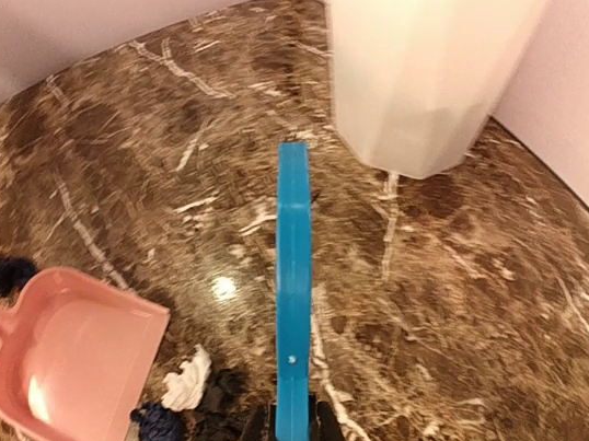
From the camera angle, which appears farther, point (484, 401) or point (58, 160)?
point (58, 160)

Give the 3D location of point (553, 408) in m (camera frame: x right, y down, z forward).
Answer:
(0.225, 0.161, 0.243)

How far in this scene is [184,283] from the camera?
0.316m

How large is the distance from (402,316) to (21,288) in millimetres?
367

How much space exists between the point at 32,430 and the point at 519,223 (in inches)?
19.28

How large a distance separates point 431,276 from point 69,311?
32.5cm

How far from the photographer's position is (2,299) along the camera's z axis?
0.977 feet

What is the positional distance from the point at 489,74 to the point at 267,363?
11.50 inches

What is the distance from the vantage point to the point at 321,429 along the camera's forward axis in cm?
7.6

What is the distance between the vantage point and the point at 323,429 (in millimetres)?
76

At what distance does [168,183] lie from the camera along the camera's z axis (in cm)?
38.1

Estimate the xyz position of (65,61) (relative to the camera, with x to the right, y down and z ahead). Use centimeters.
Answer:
(-41.6, -29.1, 55.4)

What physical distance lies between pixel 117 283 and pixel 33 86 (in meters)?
0.457

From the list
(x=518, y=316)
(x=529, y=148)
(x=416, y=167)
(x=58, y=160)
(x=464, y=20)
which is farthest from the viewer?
(x=529, y=148)

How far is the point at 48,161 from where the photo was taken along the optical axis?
406 mm

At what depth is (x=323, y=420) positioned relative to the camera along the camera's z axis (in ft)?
0.261

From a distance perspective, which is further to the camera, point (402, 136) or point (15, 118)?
point (15, 118)

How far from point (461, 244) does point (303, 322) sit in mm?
303

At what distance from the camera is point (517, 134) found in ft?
1.464

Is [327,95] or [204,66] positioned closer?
[327,95]

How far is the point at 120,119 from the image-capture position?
17.52 inches

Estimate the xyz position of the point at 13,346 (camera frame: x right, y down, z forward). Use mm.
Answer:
(-232, 103, 238)

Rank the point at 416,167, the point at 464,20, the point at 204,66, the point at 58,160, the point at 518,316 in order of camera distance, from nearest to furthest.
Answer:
the point at 464,20 < the point at 518,316 < the point at 416,167 < the point at 58,160 < the point at 204,66
